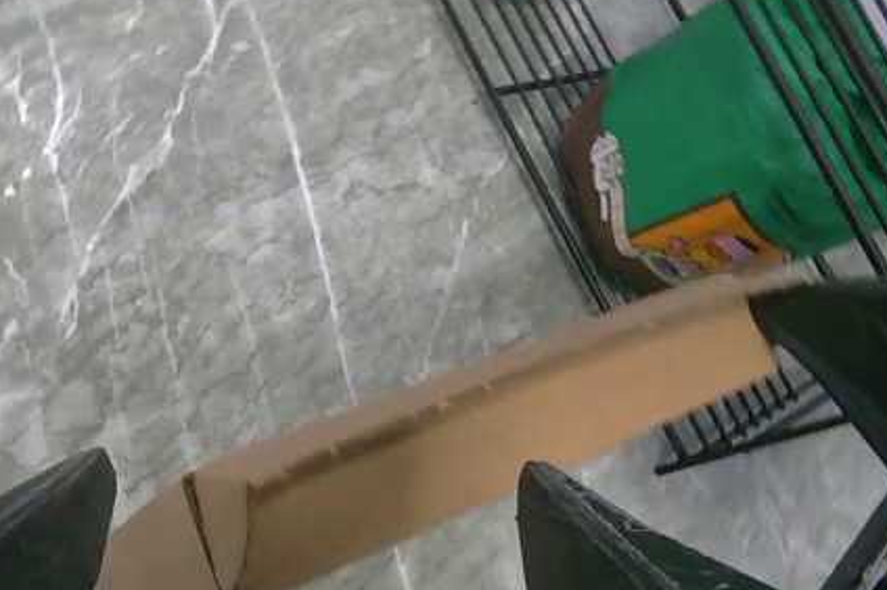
Query: What's the distance from the claw tips to the box located at (270,517)? Tell me briefly.
Result: The distance from the fingertips to the box located at (270,517) is 25 millimetres.
Query: Would you say the green packet located at (697,178) is left or right of the gripper? Tell me briefly.
Result: For alignment with the green packet located at (697,178), the direction of travel is right.
Query: Would a 400 millimetres advance of the TCP along its approach vector fall short of the green packet located at (697,178)?
Result: Nope
